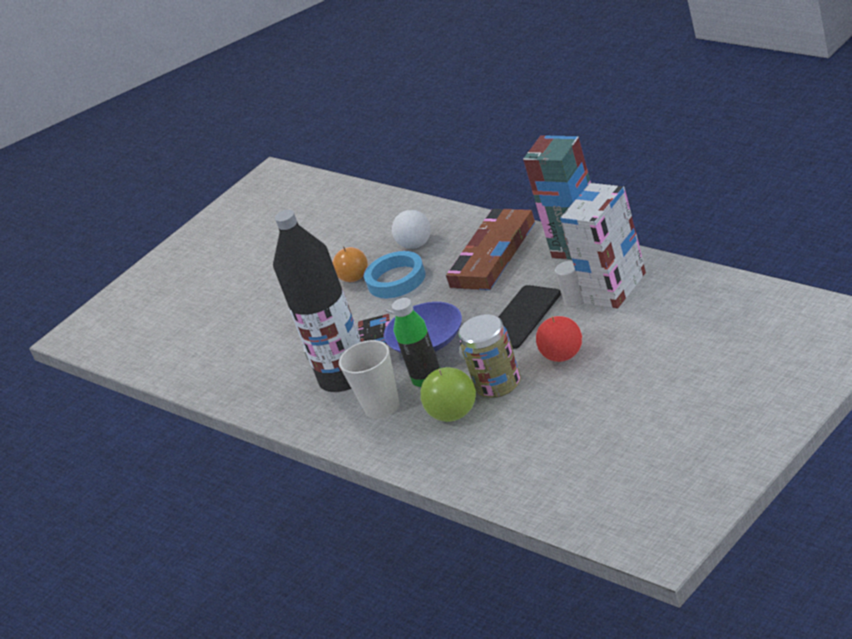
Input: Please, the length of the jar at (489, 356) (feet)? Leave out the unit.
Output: 0.4
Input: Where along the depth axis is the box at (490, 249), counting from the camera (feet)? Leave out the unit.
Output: 10.7
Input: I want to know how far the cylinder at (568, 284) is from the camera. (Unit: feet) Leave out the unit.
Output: 10.1
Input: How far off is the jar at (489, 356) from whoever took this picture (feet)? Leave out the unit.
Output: 9.6
